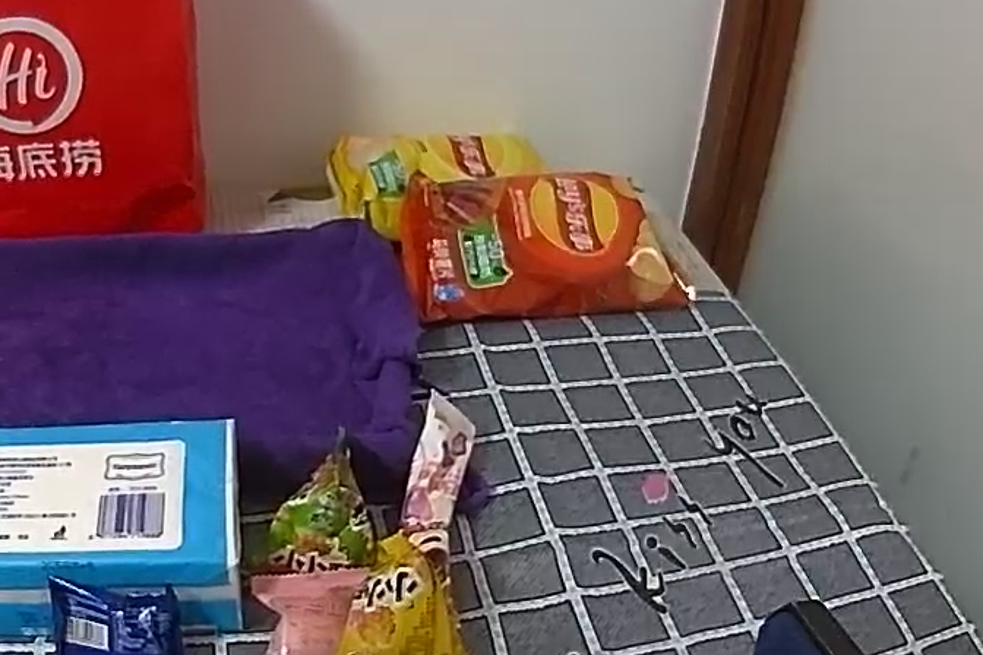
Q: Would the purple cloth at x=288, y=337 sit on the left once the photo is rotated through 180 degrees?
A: no
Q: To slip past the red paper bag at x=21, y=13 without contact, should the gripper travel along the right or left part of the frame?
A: right
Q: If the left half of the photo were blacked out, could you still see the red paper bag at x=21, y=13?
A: no
